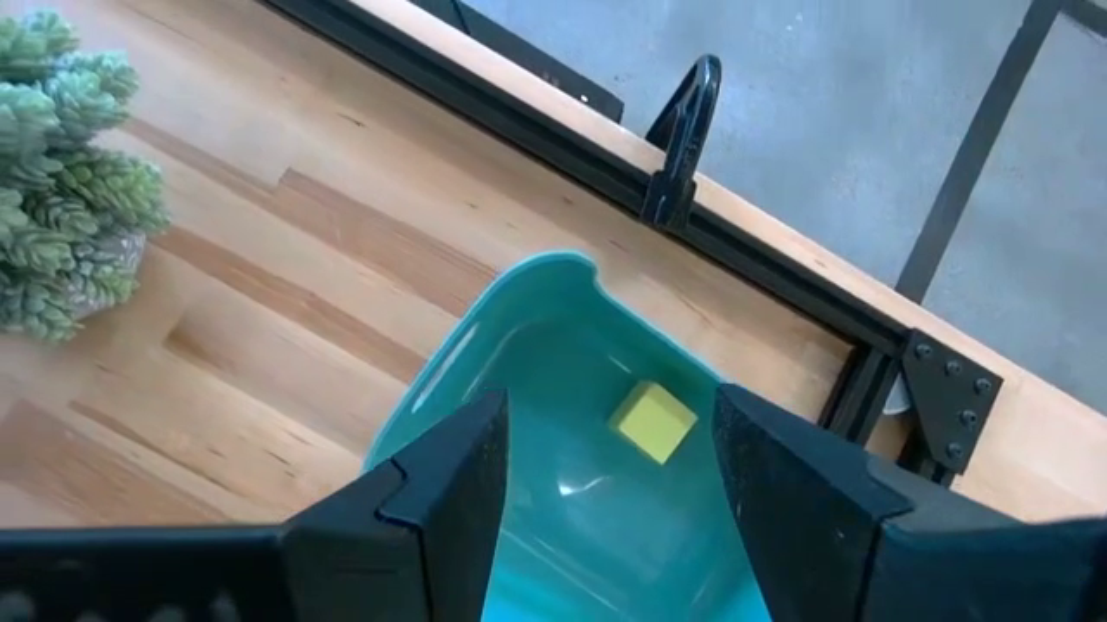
### From this vantage point, how far off is the yellow-green block?
That's 27.9 cm.

### How much jaw opening does the yellow-green block require?
Probably around 3.3 cm.

### please estimate depth for the teal bin
30.7 cm.

